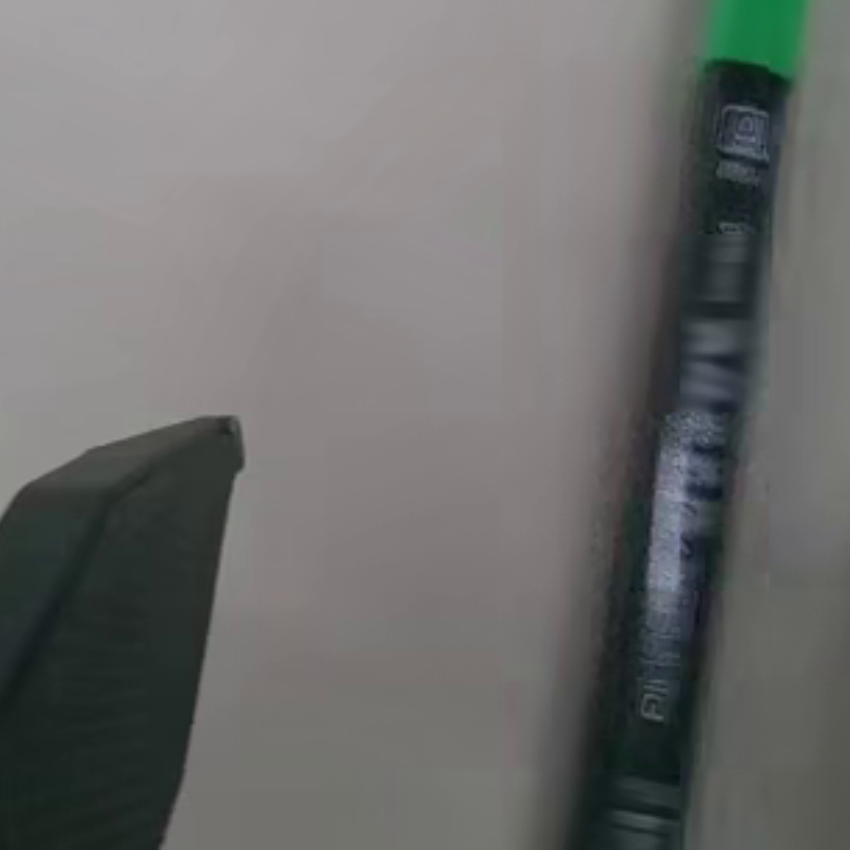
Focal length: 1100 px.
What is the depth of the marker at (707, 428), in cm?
10.9
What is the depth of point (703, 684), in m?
0.106
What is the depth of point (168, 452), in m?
0.083
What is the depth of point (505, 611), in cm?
12.0
